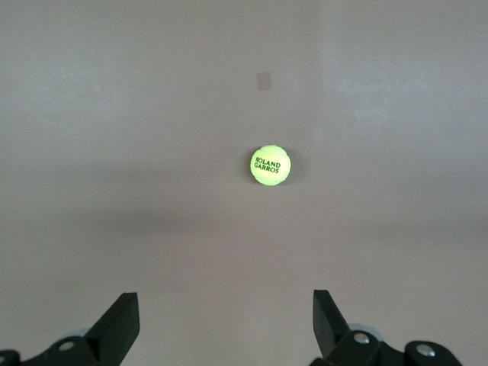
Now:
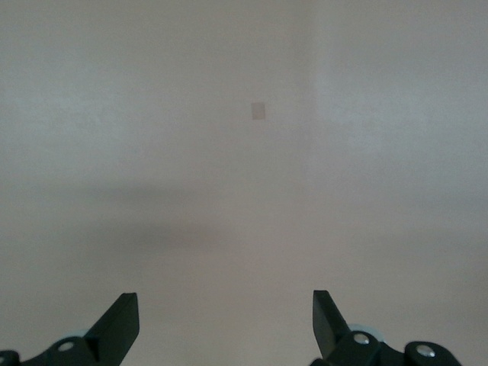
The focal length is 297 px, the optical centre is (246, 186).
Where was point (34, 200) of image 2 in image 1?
[36, 173]
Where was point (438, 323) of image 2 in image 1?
[435, 293]
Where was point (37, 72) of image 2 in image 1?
[34, 38]
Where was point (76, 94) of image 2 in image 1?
[76, 62]
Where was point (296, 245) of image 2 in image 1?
[300, 218]
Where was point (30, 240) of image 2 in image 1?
[33, 212]
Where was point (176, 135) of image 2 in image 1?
[180, 106]
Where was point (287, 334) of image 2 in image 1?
[289, 304]
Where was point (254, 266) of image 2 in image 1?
[258, 238]
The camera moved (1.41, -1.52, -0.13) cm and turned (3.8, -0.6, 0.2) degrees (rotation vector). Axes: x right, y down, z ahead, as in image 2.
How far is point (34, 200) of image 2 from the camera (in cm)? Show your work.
Match in image 1: (36, 173)
Lens distortion: small
With the camera's turn undone = (36, 173) rotated by (-3.8, 0.6, -0.2) degrees = (41, 193)
Parallax in x = 41 - 34 = 7 px, too small to triangulate
Estimated depth ~ 56.4 cm
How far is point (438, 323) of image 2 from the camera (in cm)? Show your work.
Match in image 1: (435, 293)
Lens distortion: small
With the camera's turn undone = (435, 293) rotated by (-3.8, 0.6, -0.2) degrees = (445, 316)
Parallax in x = 445 - 438 = 7 px, too small to triangulate
Estimated depth ~ 57.1 cm
